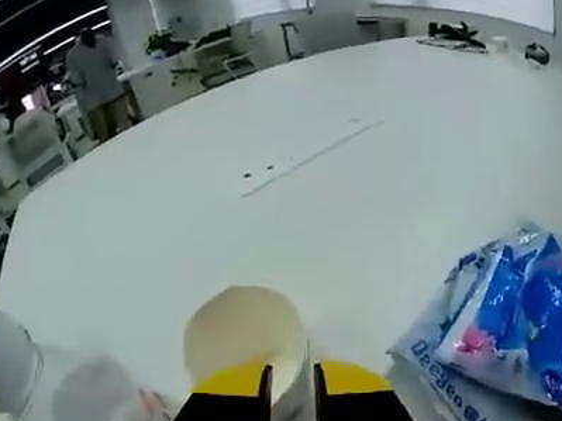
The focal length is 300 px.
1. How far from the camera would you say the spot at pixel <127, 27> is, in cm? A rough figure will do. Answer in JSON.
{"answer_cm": 402}
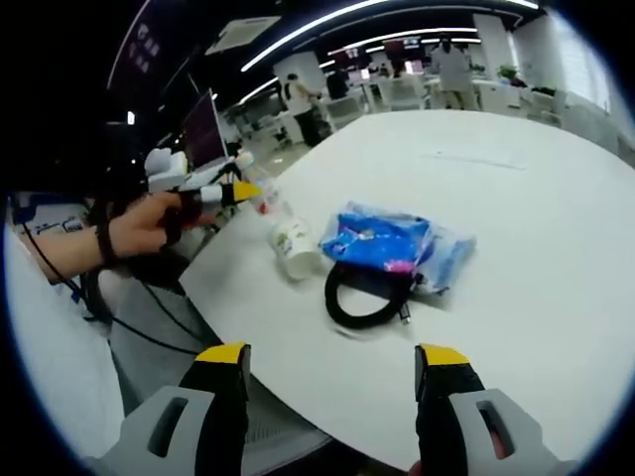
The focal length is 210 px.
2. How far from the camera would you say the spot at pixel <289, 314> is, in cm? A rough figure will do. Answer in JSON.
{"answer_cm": 29}
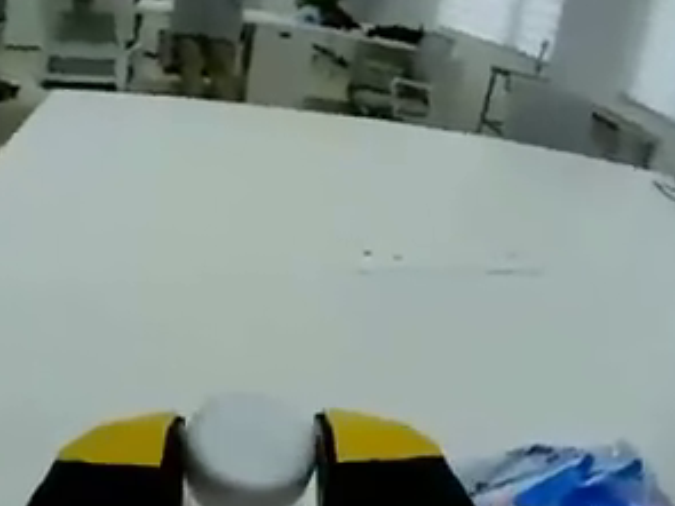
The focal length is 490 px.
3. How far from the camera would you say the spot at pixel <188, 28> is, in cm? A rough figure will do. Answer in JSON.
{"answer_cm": 248}
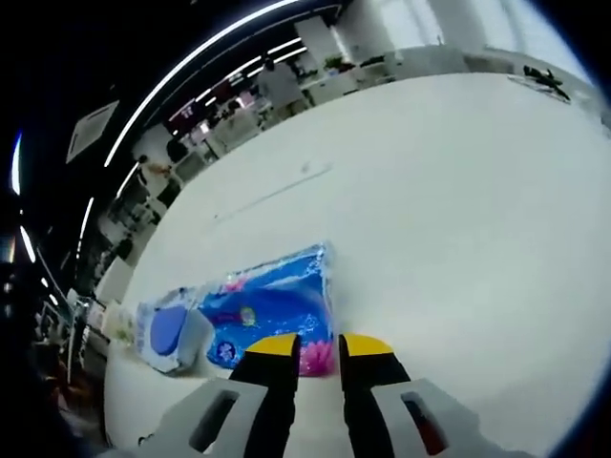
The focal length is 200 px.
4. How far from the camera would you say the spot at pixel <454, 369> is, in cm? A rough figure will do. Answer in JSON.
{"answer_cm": 8}
